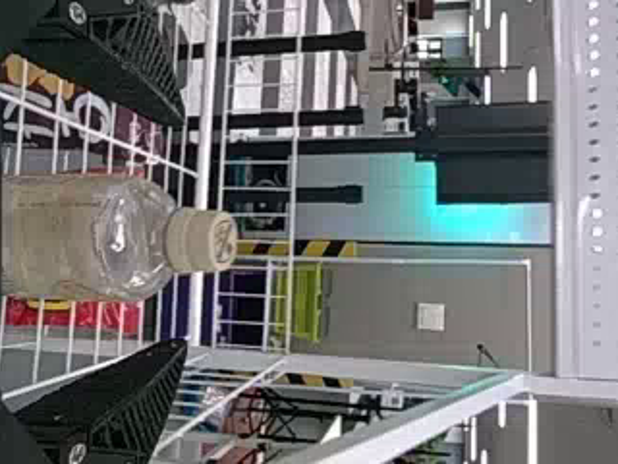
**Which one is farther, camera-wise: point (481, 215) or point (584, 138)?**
point (481, 215)

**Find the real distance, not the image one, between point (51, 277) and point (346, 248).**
1.88 m

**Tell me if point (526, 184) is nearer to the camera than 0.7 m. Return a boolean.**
false

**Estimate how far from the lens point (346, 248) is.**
2.05 m

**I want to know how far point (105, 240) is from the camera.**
0.20 m

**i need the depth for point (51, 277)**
0.20 m

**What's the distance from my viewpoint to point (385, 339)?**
1.98 m

